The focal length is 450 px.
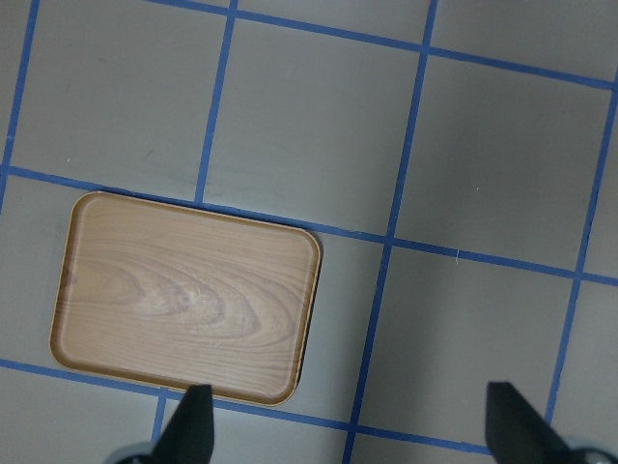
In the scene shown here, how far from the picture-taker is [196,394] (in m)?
0.14

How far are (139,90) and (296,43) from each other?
0.20 meters

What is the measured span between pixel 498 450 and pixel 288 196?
1.452 ft

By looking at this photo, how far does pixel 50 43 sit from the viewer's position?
0.55 metres

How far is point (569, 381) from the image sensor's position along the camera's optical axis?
56.4 centimetres

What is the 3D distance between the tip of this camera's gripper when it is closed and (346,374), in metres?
0.42

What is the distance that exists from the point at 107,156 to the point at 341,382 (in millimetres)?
406

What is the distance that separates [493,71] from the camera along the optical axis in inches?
21.83

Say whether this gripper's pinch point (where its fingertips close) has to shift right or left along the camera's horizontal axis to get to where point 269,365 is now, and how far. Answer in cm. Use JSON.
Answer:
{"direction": "left", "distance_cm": 6.6}

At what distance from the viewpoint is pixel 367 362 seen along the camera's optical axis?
56.2 cm

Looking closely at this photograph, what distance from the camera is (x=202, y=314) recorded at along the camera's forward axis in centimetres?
55.8

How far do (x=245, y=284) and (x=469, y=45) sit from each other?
40.7 centimetres

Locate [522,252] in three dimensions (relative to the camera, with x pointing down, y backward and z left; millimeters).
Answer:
(27, -560, -263)

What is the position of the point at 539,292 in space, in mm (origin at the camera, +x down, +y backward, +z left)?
(77, -561, -284)

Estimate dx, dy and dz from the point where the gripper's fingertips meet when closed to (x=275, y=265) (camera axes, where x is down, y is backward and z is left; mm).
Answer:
(-16, -396, 59)

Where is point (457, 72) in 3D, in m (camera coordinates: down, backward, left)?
(-0.196, -0.554, -0.179)

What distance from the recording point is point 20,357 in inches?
22.02

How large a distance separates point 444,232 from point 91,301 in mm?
449

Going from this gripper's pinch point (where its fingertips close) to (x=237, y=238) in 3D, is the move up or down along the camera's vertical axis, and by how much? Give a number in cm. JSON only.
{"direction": "up", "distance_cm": 5.0}

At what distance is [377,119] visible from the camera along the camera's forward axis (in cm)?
55.6

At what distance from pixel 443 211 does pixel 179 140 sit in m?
0.34

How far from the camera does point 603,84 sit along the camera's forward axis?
0.56m
